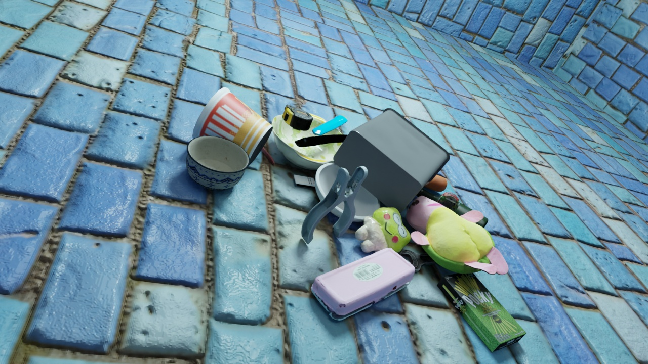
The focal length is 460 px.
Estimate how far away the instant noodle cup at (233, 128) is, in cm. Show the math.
Edge pixels: (203, 108), (265, 143)
Physical span across the line of sight ≈ 14.5 cm
Apparent span = √((265 - 203)² + (143 - 108)²) = 71 px
Distance = focal length × physical span / apparent span = 460 × 14.5 / 71 = 93.9 cm
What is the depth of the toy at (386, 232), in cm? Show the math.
Edge pixels: (355, 233), (410, 233)
Physical span across the line of sight ≈ 10.6 cm
Apparent span = 410 - 355 = 55 px
Distance = focal length × physical span / apparent span = 460 × 10.6 / 55 = 88.7 cm
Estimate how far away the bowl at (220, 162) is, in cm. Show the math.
Edge pixels: (186, 162), (248, 162)
Physical span across the line of sight ≈ 11.6 cm
Apparent span = 248 - 186 = 62 px
Distance = focal length × physical span / apparent span = 460 × 11.6 / 62 = 86.1 cm
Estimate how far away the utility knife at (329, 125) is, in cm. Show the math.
Edge pixels: (314, 134), (345, 117)
Physical span across the line of sight ≈ 8.3 cm
Apparent span = √((345 - 314)² + (134 - 117)²) = 35 px
Distance = focal length × physical span / apparent span = 460 × 8.3 / 35 = 109.1 cm
